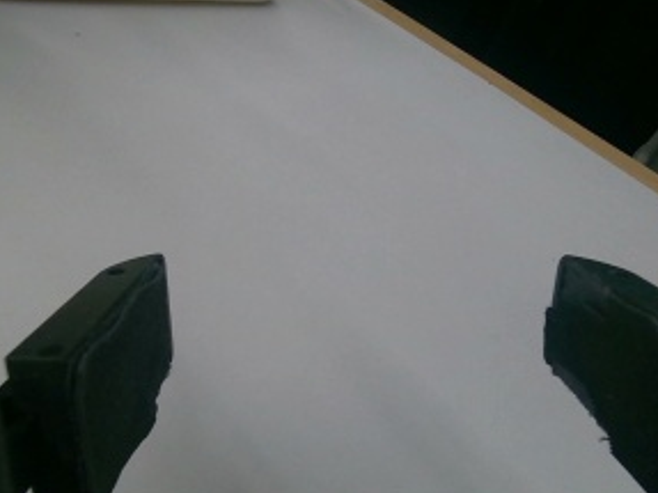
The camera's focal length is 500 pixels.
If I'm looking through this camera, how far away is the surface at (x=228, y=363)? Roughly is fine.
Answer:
0.16 m.
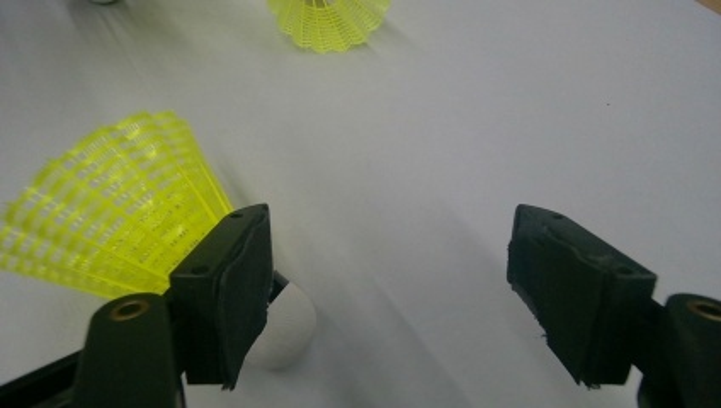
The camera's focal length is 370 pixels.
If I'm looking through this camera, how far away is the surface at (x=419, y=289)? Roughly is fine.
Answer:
0.14 m.
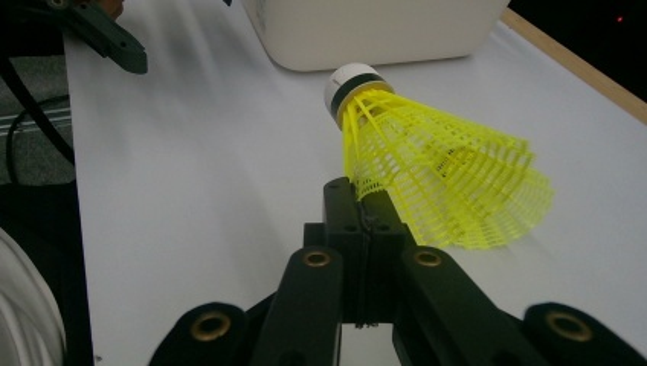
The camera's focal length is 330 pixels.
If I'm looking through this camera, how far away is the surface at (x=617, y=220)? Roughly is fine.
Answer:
0.25 m.
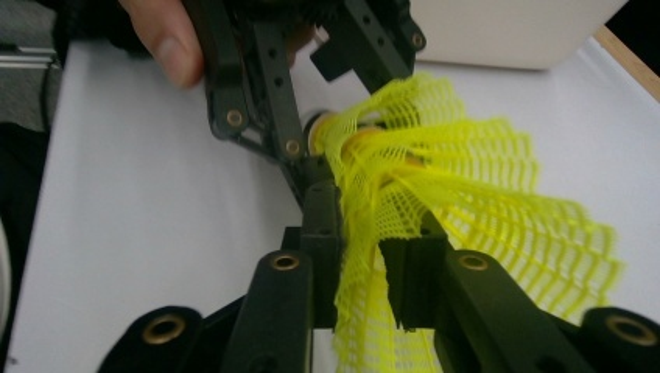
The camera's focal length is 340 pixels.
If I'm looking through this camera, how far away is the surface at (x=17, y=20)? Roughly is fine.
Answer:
1.10 m.
